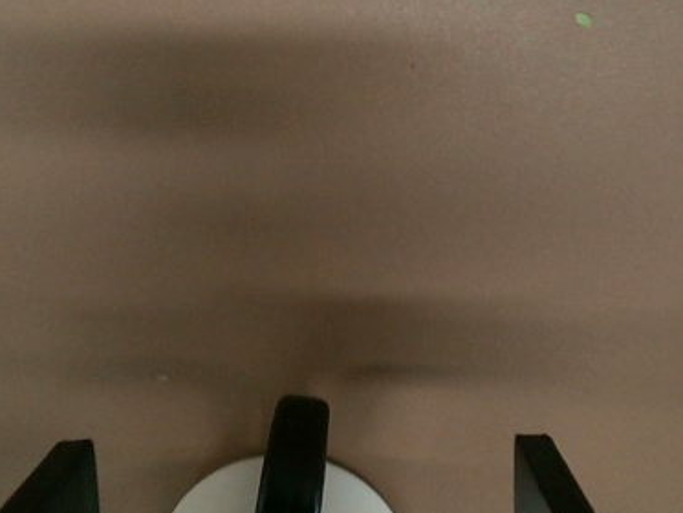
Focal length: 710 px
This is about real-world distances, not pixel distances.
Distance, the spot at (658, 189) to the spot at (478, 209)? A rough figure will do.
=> 6 centimeters
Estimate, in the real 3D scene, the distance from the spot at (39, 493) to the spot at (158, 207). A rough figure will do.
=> 11 centimeters
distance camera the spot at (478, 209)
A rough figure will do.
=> 22 centimeters
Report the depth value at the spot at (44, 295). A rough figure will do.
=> 24 centimeters
